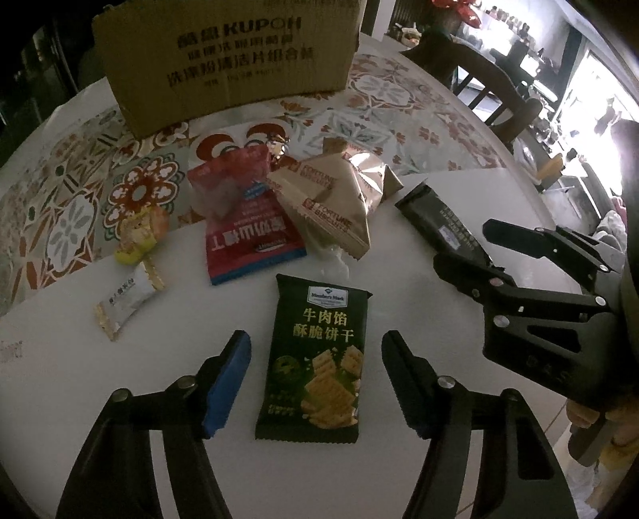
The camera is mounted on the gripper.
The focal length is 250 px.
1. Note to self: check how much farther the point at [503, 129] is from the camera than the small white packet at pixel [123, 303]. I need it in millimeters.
187 millimeters
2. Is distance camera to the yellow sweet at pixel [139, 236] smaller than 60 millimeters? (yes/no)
No
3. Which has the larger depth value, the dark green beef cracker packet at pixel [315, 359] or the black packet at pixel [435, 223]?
The black packet
